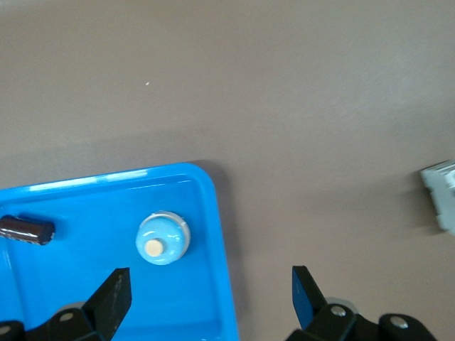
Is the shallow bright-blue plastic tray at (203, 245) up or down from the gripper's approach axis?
down
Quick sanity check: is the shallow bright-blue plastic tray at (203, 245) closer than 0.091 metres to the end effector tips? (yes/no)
no
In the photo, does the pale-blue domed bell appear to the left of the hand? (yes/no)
yes
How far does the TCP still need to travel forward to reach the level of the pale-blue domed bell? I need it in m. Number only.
0.150
